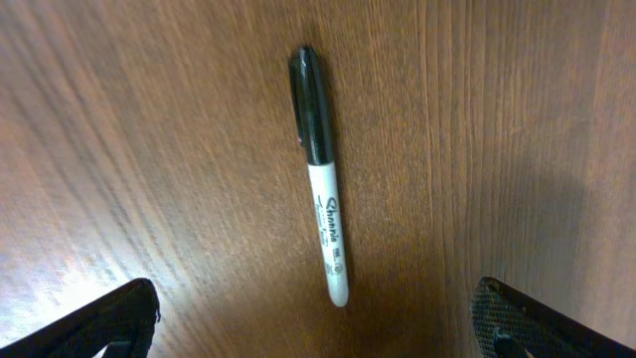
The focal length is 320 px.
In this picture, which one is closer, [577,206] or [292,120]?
[292,120]

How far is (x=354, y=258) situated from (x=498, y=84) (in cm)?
12.3

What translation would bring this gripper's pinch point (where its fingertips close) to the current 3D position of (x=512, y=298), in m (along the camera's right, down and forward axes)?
(0.048, -0.005, -0.017)

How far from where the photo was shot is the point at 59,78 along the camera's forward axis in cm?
12.7

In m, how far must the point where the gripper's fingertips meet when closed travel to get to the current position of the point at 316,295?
0.099

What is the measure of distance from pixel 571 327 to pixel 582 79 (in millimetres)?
175

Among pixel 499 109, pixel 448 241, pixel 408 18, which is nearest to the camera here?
pixel 408 18

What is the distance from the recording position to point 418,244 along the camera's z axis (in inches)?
7.57

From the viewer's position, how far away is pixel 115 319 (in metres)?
0.076

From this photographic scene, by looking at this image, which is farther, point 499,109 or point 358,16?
point 499,109

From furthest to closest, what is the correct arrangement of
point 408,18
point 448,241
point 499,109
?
point 448,241
point 499,109
point 408,18

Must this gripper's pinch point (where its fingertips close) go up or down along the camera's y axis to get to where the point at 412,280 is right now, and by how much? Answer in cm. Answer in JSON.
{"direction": "down", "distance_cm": 2.9}

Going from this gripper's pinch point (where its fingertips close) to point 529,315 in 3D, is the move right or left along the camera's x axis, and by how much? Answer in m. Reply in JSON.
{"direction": "right", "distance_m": 0.048}

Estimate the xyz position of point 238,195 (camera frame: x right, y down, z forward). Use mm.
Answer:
(-40, 8, 159)

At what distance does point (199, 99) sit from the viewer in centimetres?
14.1

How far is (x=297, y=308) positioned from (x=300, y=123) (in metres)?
0.109

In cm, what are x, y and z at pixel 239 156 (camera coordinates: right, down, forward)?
(-3.8, -1.1, 15.3)

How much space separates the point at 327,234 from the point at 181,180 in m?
0.075

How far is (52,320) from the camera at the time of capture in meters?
0.158

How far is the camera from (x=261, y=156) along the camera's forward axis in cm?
15.5

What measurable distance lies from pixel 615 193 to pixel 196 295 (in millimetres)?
274

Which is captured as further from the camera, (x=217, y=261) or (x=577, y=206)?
(x=577, y=206)

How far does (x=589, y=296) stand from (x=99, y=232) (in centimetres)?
33.1

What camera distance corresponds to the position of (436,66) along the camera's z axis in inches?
6.27

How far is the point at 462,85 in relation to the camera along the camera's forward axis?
166 mm

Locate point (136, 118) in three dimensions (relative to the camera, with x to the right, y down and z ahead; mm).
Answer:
(-79, -26, 138)

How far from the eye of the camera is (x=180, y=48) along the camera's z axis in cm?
13.3
